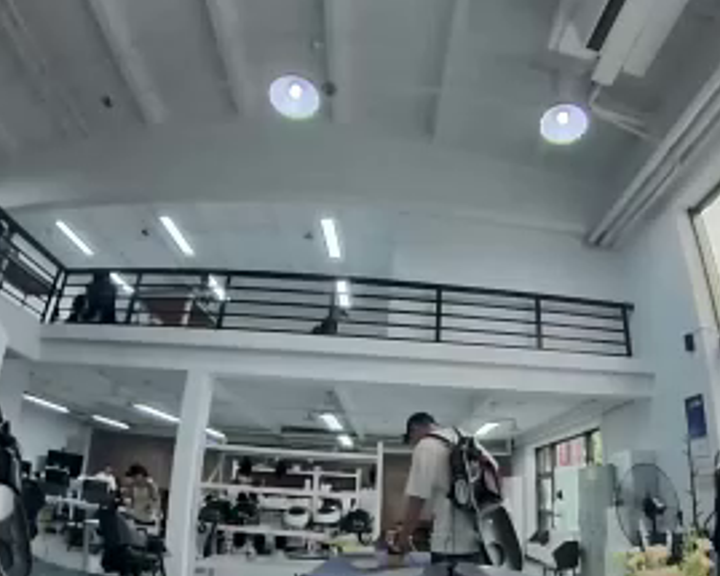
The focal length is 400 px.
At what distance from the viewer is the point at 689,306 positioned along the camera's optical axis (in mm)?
3419

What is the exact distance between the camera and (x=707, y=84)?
2809 millimetres

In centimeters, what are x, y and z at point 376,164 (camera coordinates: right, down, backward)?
(18.9, -169.4, -562.6)

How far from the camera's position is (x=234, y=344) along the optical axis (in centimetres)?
428.0

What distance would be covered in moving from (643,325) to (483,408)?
2486 millimetres

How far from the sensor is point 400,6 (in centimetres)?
431.4

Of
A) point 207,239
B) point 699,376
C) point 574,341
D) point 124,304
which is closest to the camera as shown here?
point 699,376

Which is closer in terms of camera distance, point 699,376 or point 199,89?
point 699,376

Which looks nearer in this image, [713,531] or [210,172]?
[713,531]

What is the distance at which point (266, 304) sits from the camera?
5.139 metres

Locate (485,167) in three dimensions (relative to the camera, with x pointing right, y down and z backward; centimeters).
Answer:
(170.6, -174.5, -552.7)

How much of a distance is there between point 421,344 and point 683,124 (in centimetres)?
355.2

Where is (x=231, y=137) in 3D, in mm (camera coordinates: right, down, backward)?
(-1876, -2172, -5925)

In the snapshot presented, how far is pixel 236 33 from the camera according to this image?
191.23 inches

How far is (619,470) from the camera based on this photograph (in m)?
3.716

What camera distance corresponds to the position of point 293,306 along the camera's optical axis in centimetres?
510.8

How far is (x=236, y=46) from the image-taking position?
4.971 meters

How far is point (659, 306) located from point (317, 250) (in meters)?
5.607

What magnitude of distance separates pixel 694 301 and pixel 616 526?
8.857ft

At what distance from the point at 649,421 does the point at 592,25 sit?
163.32 inches

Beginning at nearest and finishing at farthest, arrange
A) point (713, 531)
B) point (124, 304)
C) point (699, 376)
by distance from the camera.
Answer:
1. point (713, 531)
2. point (699, 376)
3. point (124, 304)

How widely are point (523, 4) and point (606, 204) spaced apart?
295.9 centimetres

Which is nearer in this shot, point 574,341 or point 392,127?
point 574,341
